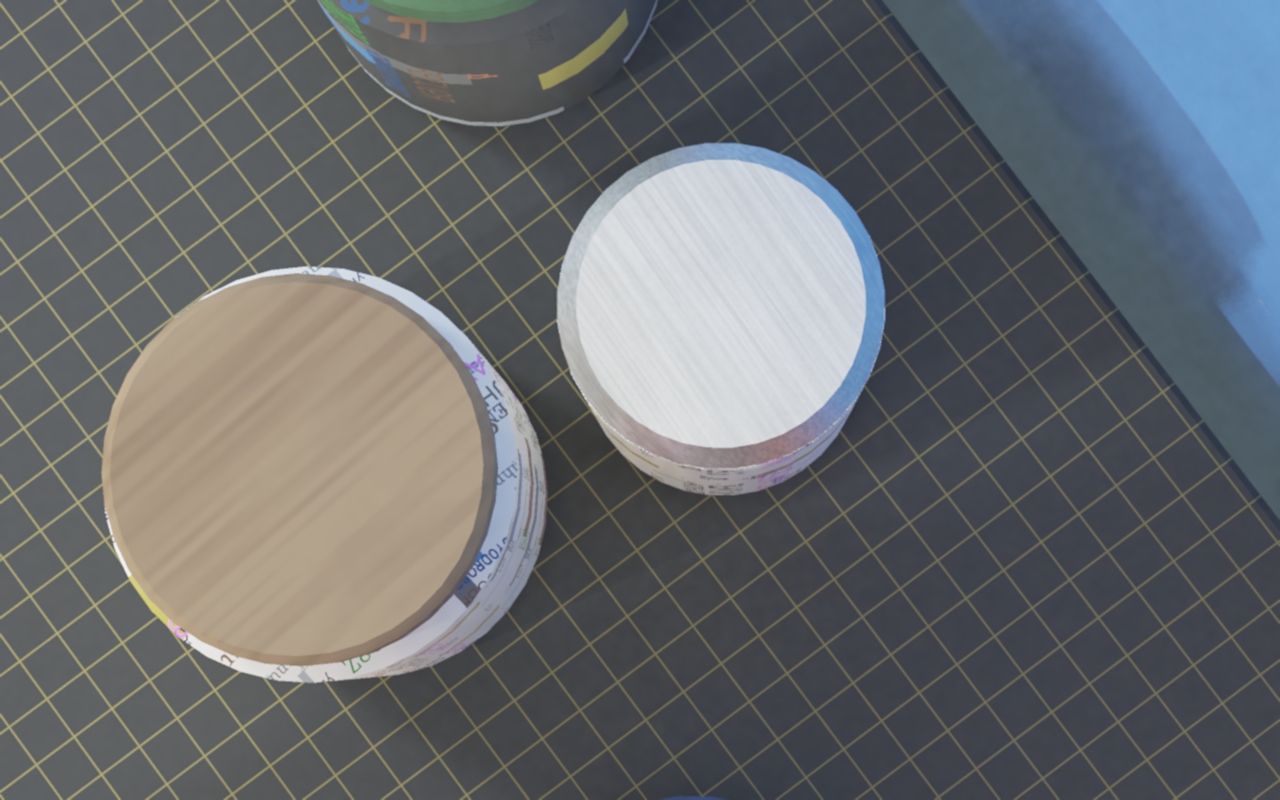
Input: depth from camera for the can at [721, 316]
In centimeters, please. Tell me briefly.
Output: It's about 64.5 cm away.
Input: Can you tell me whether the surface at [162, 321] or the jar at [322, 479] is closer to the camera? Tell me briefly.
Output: the jar at [322, 479]
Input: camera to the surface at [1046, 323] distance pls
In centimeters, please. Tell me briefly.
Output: The surface at [1046, 323] sits about 76.6 cm away.
